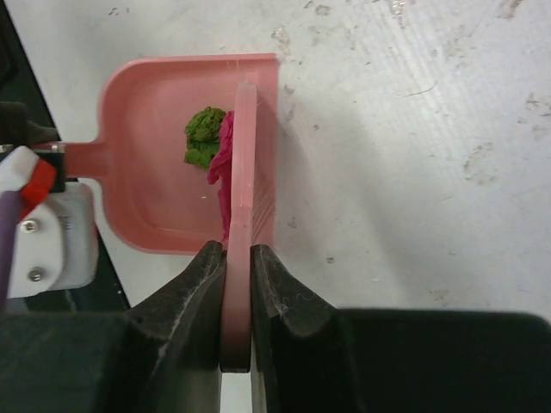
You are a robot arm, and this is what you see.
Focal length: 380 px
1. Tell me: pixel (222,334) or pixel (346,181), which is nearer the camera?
pixel (222,334)
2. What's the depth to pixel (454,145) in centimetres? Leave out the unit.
23.7
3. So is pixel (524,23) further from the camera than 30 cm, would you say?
No.
